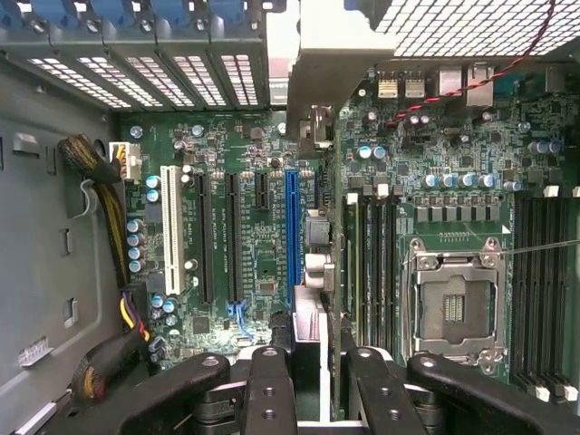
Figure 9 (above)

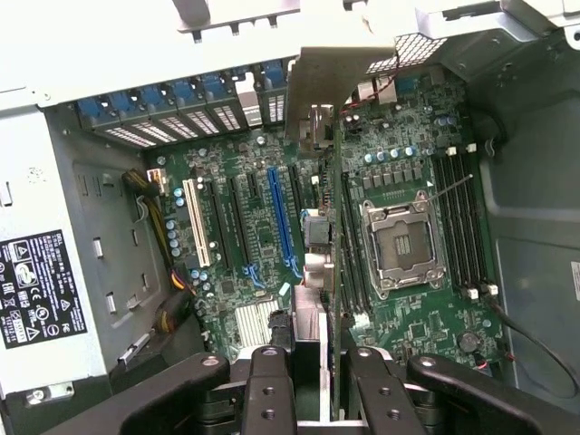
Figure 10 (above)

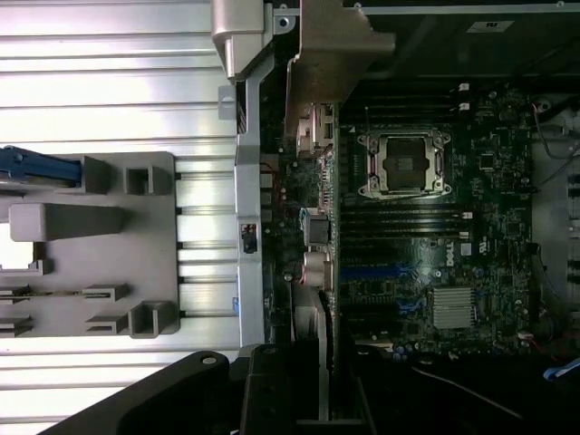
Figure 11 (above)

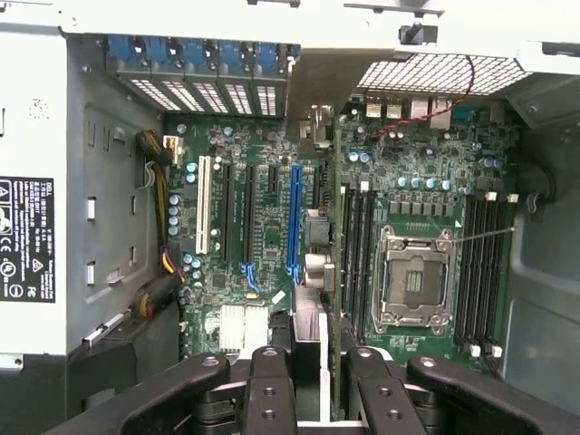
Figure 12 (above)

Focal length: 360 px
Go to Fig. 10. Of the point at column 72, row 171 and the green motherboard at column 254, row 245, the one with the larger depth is the green motherboard at column 254, row 245.
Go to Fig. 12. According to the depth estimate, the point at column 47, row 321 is 18 centimetres from the camera.
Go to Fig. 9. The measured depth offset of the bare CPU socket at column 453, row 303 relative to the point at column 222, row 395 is 16 centimetres.
